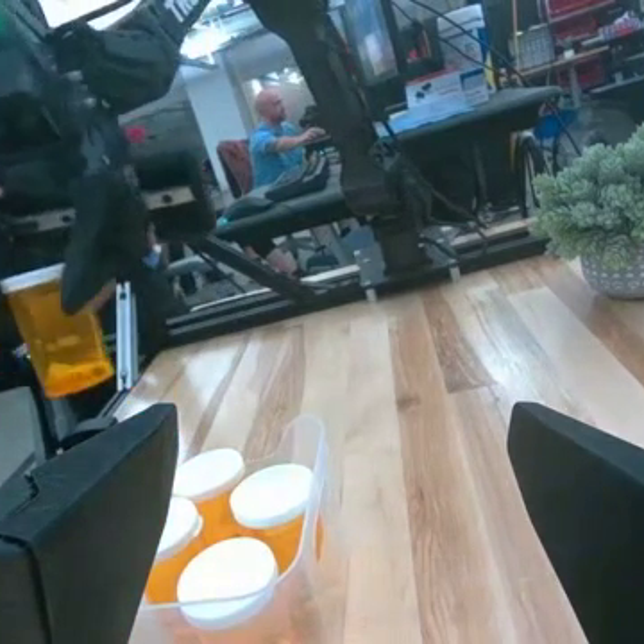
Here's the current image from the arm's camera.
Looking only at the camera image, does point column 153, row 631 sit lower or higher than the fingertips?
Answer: Lower.
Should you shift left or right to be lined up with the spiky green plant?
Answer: Right.
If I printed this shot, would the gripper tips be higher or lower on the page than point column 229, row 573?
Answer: Higher.
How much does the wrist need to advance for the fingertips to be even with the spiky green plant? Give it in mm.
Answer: ~365 mm.
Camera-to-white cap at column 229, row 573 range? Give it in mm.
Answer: ~258 mm.
